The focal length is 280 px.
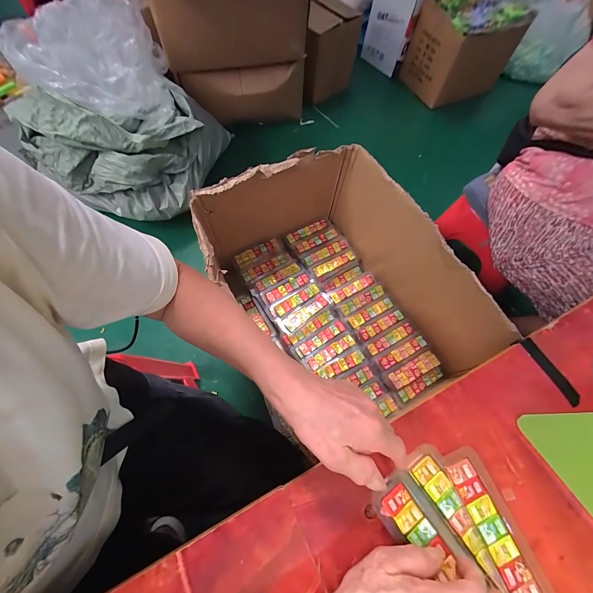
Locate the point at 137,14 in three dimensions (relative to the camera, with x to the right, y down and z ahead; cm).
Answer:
(-59.2, -104.8, 105.5)

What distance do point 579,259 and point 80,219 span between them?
0.91m

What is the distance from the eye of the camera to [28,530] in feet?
0.77

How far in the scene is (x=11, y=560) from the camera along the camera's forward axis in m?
0.22

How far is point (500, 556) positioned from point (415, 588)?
0.10m

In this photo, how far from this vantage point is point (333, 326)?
671 mm

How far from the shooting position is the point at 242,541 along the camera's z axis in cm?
27.8

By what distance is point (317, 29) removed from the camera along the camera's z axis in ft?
5.24

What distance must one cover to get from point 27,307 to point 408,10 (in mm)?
2282

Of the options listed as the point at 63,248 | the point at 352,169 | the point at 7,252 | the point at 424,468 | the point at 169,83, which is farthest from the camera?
the point at 169,83

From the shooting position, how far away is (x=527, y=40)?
177.2 cm

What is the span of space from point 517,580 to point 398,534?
10.6 cm

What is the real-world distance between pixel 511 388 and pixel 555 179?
21.39 inches

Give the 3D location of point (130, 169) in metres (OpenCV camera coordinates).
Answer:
(-0.571, -0.437, 0.977)

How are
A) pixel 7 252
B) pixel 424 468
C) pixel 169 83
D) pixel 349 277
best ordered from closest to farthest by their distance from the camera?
pixel 7 252 < pixel 424 468 < pixel 349 277 < pixel 169 83

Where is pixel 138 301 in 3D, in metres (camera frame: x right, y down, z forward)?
(-0.153, 0.005, 0.273)

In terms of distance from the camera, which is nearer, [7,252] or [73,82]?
[7,252]

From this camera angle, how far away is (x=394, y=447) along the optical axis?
0.26 m

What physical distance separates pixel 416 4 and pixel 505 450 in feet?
7.21

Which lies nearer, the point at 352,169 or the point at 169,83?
the point at 352,169

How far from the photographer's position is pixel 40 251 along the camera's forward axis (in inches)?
7.42

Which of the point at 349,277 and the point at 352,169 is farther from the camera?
the point at 349,277

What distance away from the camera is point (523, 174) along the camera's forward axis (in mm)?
669
